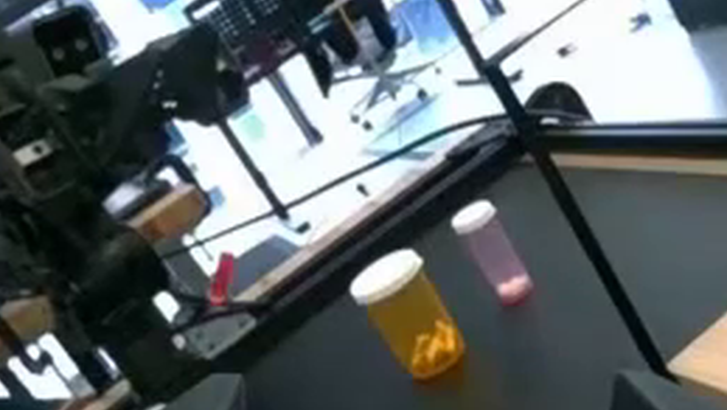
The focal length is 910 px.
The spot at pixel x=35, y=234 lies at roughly 0.65 m from the camera.
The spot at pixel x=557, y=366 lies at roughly 0.46 m from the camera.
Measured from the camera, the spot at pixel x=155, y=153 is 0.56 m away.
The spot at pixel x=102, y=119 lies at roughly 0.54 m from the camera.
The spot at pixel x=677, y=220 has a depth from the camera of 0.53 m.
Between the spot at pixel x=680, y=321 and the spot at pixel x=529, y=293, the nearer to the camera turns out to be the spot at pixel x=680, y=321.
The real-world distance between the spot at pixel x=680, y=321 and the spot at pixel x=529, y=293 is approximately 0.13 m.
